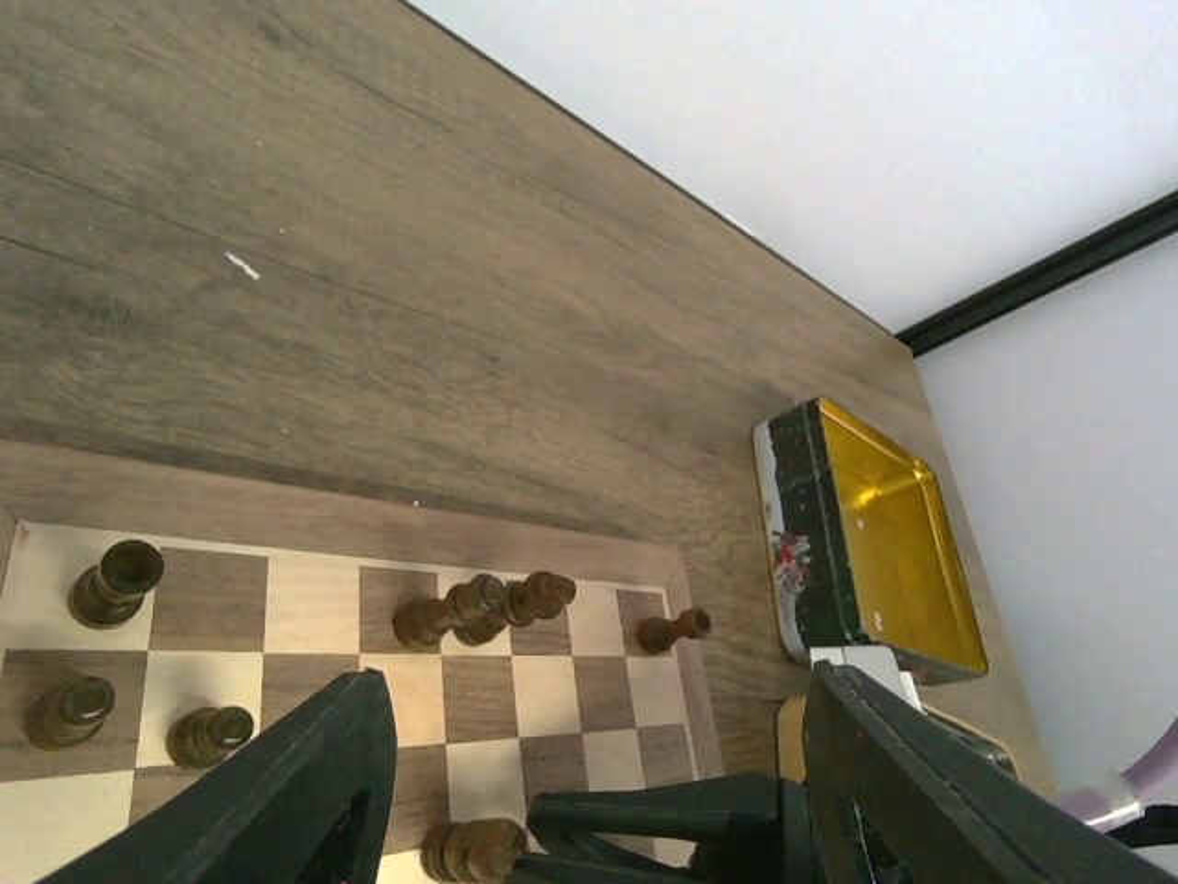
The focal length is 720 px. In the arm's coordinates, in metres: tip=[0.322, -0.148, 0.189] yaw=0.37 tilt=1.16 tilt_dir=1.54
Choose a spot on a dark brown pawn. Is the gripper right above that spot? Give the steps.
Dark brown pawn: pixel (107, 593)
Going straight down, the gripper lands at: (187, 817)
Offset right in the image ≈ -0.044 m
Offset up in the image ≈ 0.042 m
Image right, in the arm's axes = (cos(yaw), sin(yaw)) = (cos(0.37), sin(0.37)) = (0.932, 0.362)
Image up, in the arm's axes = (-sin(yaw), cos(yaw)) = (-0.362, 0.932)
Move = offset right * image right + offset up * image up = -0.044 * (0.932, 0.362) + 0.042 * (-0.362, 0.932) = (-0.056, 0.023) m
New position = tip + move = (0.322, -0.148) + (-0.056, 0.023) = (0.266, -0.125) m
Length of the move = sqrt((-0.056)^2 + 0.023^2) = 0.061 m
Lined up (within 0.02 m)? 0.061 >= 0.02, so no
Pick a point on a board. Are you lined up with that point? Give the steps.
Board: pixel (558, 708)
Going straight down, the gripper lands at: (187, 817)
Offset right in the image ≈ 0.117 m
Offset up in the image ≈ 0.044 m
Image right, in the arm's axes = (cos(yaw), sin(yaw)) = (cos(0.37), sin(0.37)) = (0.932, 0.362)
Image up, in the arm's axes = (-sin(yaw), cos(yaw)) = (-0.362, 0.932)
Move = offset right * image right + offset up * image up = 0.117 * (0.932, 0.362) + 0.044 * (-0.362, 0.932) = (0.093, 0.083) m
New position = tip + move = (0.322, -0.148) + (0.093, 0.083) = (0.415, -0.065) m
Length of the move = sqrt(0.093^2 + 0.083^2) = 0.125 m
Lined up (within 0.02 m)? 0.125 >= 0.02, so no
